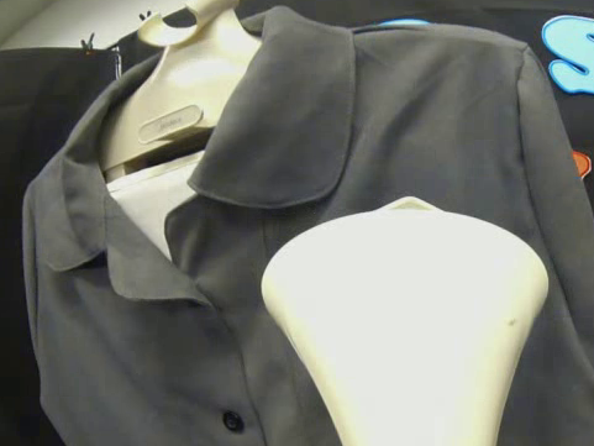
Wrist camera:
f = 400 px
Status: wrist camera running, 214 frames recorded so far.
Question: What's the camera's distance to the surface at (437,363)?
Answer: 10.0 cm

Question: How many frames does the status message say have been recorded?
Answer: 214 frames

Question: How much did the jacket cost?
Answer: Can't tell from the photo.

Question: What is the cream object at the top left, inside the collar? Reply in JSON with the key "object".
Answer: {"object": "clothes hanger"}

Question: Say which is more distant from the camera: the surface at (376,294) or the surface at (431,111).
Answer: the surface at (431,111)

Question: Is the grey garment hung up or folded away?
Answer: It is hung up on a hanger.

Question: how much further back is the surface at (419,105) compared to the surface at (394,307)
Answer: 9.3 cm

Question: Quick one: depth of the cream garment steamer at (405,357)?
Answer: 10.4 cm

